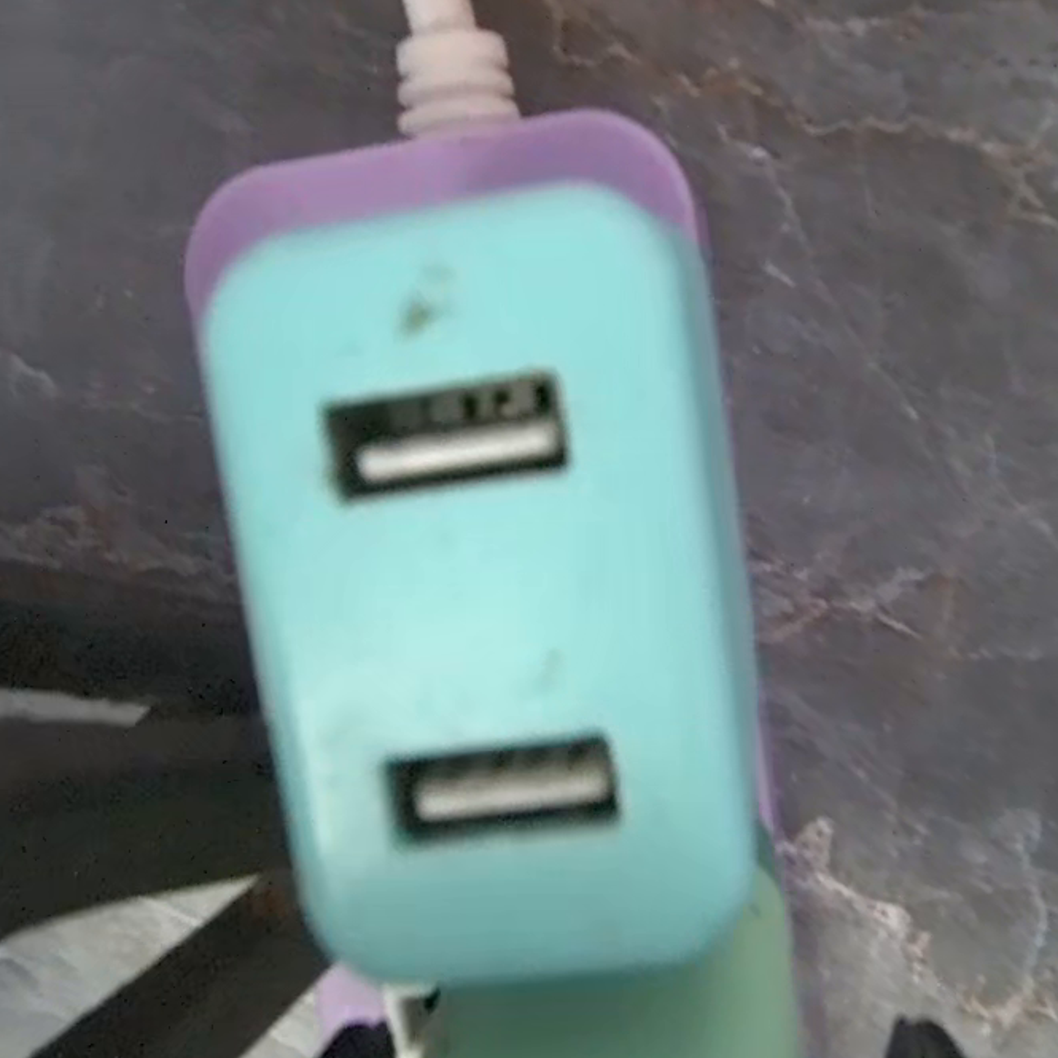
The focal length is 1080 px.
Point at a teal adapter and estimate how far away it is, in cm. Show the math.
Position in the image: (465, 400)
Edge pixels: (437, 204), (544, 977)
Span in the image = sqrt((544 - 437)**2 + (977 - 204)**2) = 780 px
Actual span ~ 4.0 cm
Distance = focal length * actual span / span in the image = 1080 * 4.0 / 780 = 5.5 cm
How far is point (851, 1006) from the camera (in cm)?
13.8
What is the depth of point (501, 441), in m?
0.06
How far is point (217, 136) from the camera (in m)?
0.13
